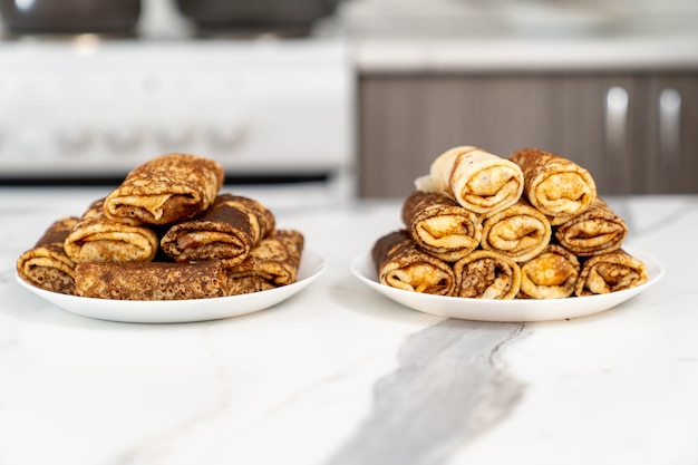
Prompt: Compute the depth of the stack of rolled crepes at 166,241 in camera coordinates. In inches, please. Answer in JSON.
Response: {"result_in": 38.7}

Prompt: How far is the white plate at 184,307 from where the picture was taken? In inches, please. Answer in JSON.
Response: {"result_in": 37.9}

